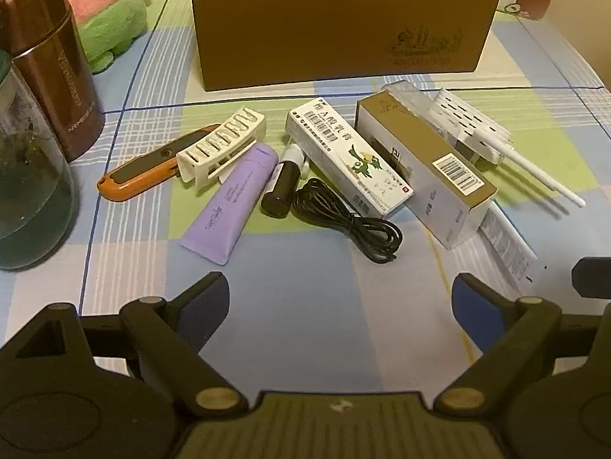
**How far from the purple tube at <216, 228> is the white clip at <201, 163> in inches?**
2.1 inches

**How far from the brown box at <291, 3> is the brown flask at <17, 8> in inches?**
10.3 inches

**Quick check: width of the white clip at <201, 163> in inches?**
1.3 inches

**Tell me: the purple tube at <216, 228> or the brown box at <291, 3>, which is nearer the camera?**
the purple tube

